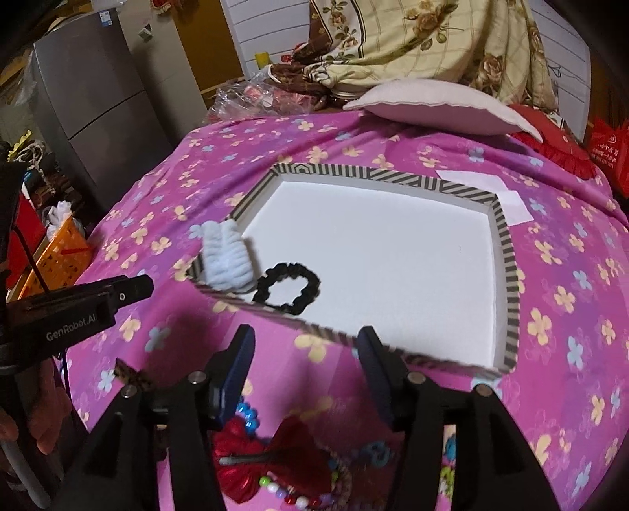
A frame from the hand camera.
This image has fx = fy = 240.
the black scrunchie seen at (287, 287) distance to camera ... 250 millimeters
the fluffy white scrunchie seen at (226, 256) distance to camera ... 240 millimeters
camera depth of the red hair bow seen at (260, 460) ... 129 millimeters
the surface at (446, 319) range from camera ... 193 millimeters
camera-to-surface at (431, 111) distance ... 338 millimeters
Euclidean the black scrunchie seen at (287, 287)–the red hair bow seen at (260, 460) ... 169 millimeters
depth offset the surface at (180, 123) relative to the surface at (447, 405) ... 1261 millimeters
